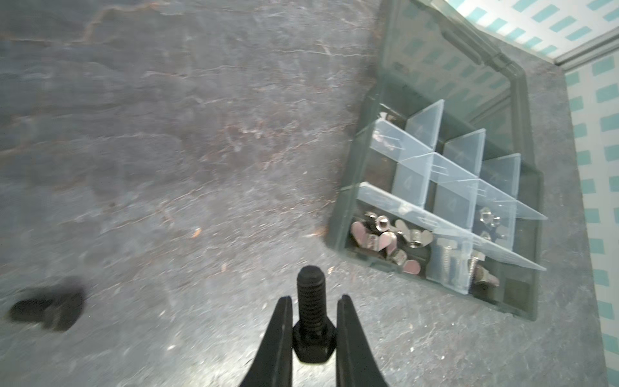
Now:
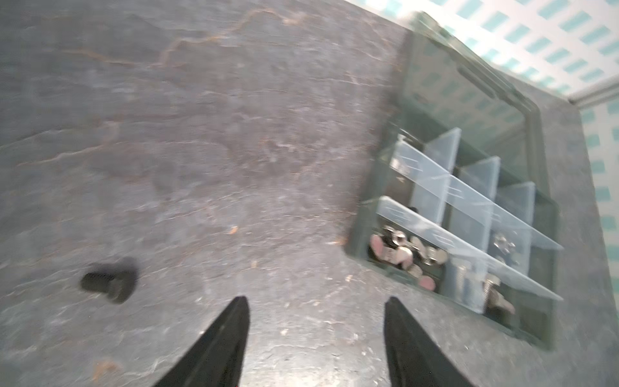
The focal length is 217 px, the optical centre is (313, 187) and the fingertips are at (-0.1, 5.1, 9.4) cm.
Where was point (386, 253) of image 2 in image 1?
[369, 240]
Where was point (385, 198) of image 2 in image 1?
[364, 184]
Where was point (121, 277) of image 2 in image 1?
[59, 302]
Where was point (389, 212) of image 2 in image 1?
[370, 197]
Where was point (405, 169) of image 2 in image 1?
[386, 149]
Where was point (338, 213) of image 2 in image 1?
[315, 203]
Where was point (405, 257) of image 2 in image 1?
[389, 242]
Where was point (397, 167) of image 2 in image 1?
[378, 147]
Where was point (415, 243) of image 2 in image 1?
[399, 226]
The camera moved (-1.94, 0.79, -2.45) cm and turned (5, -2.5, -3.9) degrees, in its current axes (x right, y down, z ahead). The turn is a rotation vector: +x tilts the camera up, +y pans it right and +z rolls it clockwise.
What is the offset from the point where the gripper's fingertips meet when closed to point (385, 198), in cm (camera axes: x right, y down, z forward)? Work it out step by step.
Match in image 1: (364, 184)
Lens distortion: small, but non-square pixels can throw off triangulation
Depth by eye ~ 22.4 cm
Right of the camera = (x - centre x) * depth / focal length = (385 - 313) * 22.4 / 217 = 7.4 cm
Down from the camera = (y - centre y) * depth / focal length = (198 - 187) * 22.4 / 217 = 1.1 cm
From the fingertips = (right, down, depth) - fingertips = (7.4, 1.1, 22.4) - (-0.1, 5.1, 9.4) = (7.5, -4.0, 13.0) cm
Between the fingers? no
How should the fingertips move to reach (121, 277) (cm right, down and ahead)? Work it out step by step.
Match in image 1: (59, 302)
Lens distortion: small
With the camera's turn undone = (59, 302) rotated by (-5, 2.5, 3.9) degrees = (62, 303)
Disparity in x = 62 - 121 = -59 px
Pixels from centre = 62 - 313 = -251 px
Depth = (focal length * move right - pixels from centre * move ahead) / disparity = (217 * (-1.94) - (-251) * (-2.45)) / (-59) = (-420.98 - 614.95) / (-59) = -1035.93 / (-59) = 17.6 cm
Right of the camera ~ -15.7 cm
Down from the camera ~ 6.9 cm
From the fingertips = (right, down, depth) - fingertips = (-15.7, 6.9, 17.6) - (-0.1, 5.1, 9.4) = (-15.6, 1.8, 8.2) cm
Between the fingers? no
